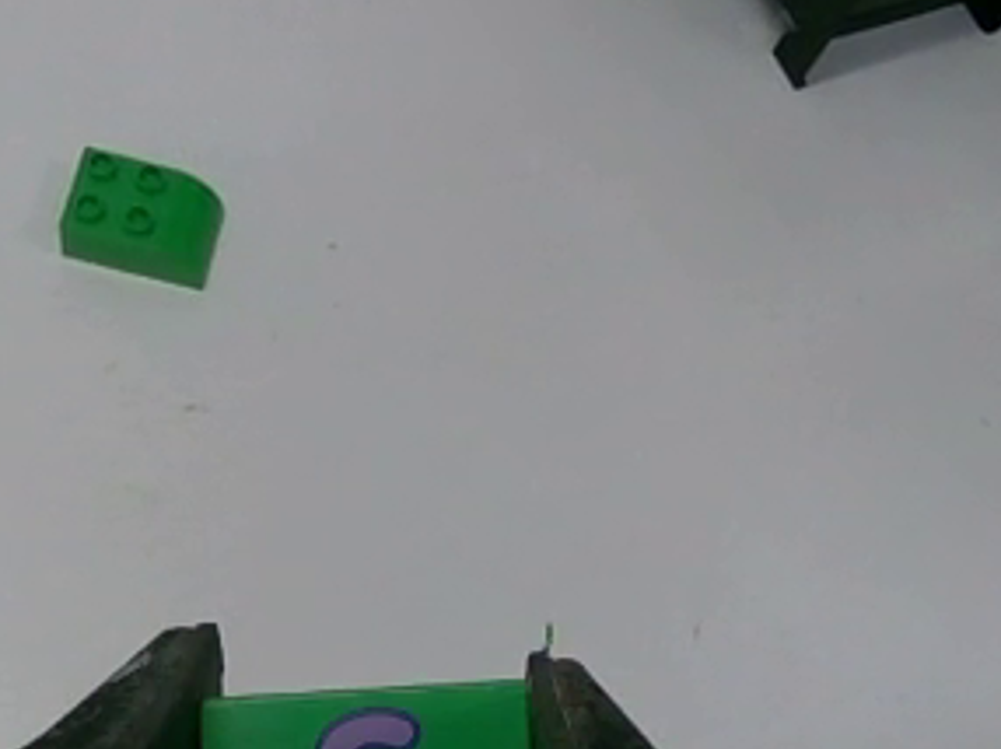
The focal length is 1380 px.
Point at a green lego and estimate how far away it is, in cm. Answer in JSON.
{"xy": [134, 215], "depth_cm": 43.8}
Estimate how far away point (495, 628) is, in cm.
43.6
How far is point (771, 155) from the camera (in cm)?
52.3
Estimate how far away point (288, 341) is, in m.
0.455
